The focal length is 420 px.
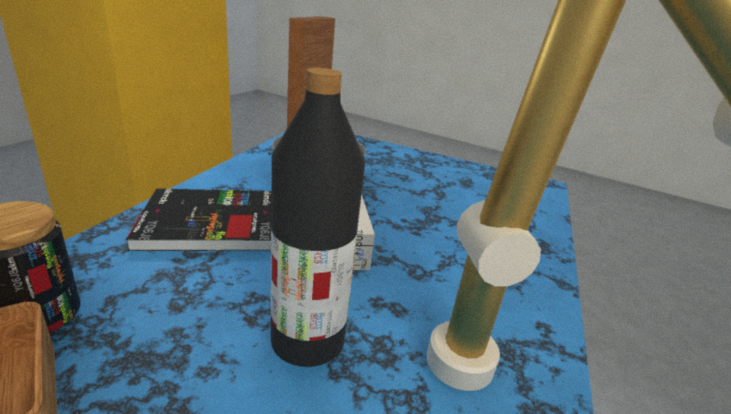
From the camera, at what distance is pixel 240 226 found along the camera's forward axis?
67.4 cm

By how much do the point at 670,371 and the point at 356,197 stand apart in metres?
1.733

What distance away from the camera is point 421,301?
0.591 metres

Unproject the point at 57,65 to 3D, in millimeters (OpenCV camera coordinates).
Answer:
(-1040, -476, 1431)

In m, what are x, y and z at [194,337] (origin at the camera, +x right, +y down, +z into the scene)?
(-0.198, 0.151, 0.490)

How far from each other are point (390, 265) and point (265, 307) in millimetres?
207

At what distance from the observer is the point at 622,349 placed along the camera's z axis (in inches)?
64.30

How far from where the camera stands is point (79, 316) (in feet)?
1.641

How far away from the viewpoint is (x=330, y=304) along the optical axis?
438mm

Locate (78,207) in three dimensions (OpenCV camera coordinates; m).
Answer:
(-1.155, 0.002, 1.708)

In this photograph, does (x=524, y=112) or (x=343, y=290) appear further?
(x=343, y=290)

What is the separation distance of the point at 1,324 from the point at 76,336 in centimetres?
6.9

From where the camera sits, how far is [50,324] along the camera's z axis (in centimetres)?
46.4

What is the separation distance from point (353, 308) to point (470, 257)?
21.0 cm

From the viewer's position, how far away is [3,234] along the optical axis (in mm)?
409

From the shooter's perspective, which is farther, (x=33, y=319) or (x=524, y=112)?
(x=33, y=319)

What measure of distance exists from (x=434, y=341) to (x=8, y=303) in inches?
17.57

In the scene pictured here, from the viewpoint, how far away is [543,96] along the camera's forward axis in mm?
336

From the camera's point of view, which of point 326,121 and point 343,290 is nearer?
point 326,121

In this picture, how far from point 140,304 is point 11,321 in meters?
0.125

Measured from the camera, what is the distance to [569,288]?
65.6 cm
